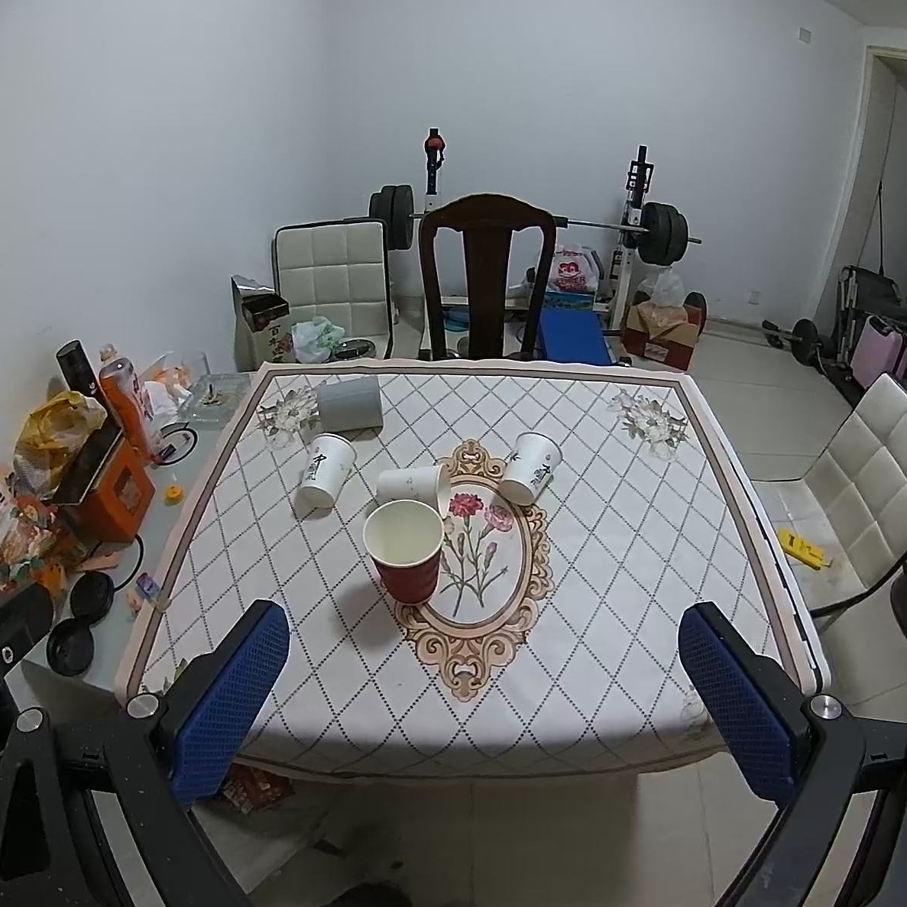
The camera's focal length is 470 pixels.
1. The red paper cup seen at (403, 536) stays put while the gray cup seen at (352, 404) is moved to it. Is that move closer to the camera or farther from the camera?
closer
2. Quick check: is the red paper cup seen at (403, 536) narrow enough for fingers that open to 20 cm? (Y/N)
Y
